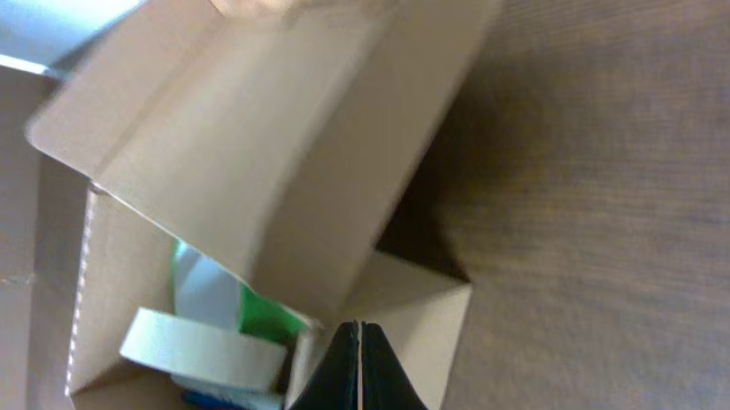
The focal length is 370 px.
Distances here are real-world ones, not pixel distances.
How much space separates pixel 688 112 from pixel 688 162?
0.055ft

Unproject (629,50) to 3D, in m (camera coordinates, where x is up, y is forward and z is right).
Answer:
(0.057, 0.137, 0.098)

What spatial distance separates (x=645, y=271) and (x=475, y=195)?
0.069 meters

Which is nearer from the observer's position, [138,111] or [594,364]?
[594,364]

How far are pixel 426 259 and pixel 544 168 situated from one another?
0.069 m

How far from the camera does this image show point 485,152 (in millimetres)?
170

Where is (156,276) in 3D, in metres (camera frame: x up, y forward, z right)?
(-0.047, 0.243, -0.138)

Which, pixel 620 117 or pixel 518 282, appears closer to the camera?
pixel 620 117

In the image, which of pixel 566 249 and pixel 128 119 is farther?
pixel 128 119

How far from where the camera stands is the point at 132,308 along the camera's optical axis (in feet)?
0.774

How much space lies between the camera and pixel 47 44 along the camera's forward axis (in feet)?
1.941

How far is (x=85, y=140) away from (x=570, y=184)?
23.9 centimetres

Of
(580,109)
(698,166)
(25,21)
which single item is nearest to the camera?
(698,166)

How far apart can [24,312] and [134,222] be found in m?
0.771

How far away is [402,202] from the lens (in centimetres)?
19.7

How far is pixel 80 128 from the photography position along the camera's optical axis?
197 millimetres

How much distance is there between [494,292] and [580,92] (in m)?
0.090

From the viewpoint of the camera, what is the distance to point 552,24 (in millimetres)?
154

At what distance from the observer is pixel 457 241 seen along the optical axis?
6.95 inches

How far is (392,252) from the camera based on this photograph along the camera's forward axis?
7.85 inches

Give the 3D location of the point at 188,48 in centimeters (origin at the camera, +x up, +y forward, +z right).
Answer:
(8.8, 20.7, -9.9)

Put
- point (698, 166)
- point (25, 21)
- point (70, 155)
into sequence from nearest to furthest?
point (698, 166) → point (70, 155) → point (25, 21)

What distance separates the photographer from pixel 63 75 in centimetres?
63.6
